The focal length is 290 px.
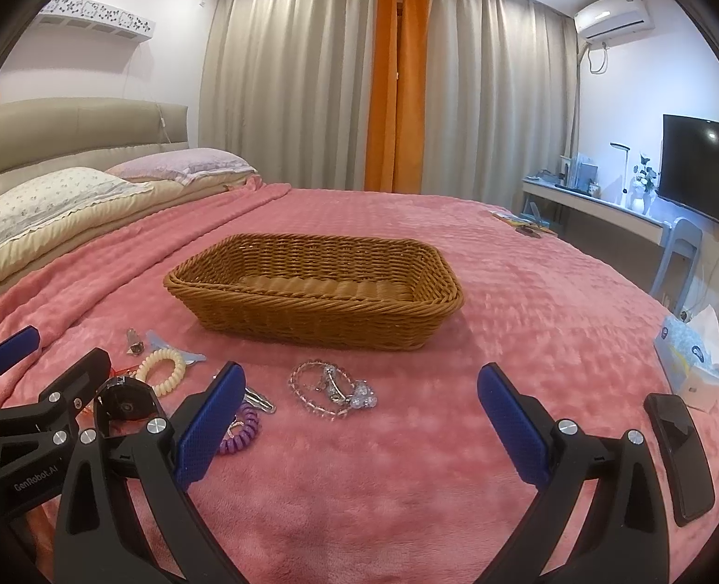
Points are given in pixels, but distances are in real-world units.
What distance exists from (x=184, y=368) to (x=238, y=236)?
22.6 centimetres

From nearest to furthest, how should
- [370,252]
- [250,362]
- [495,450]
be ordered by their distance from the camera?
[495,450] → [250,362] → [370,252]

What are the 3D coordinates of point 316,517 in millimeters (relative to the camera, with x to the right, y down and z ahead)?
(-24, 123, 118)

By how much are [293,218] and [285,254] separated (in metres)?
0.399

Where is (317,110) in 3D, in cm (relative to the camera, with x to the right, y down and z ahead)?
(-30.2, -130.0, 173.5)

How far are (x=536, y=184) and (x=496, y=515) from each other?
7.198 ft

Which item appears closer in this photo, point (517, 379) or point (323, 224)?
point (517, 379)

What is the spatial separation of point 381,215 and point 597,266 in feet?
2.172

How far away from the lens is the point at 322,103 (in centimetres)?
171.1

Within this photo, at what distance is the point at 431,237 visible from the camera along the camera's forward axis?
631 millimetres

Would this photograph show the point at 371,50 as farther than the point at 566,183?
No

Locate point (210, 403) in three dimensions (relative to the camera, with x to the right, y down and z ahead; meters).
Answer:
(-0.046, 0.034, 0.074)

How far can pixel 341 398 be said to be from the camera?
20.6 cm

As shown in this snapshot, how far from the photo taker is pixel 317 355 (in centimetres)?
25.2

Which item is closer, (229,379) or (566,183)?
(229,379)

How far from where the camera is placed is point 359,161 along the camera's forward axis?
189.5 cm

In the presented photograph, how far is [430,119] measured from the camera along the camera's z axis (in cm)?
178.0

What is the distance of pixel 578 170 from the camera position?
1538mm

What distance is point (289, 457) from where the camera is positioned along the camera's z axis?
0.155m

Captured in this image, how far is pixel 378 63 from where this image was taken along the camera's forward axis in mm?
1570

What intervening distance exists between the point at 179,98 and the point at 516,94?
8.378 ft

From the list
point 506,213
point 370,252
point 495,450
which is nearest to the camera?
point 495,450

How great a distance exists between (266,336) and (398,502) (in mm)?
194
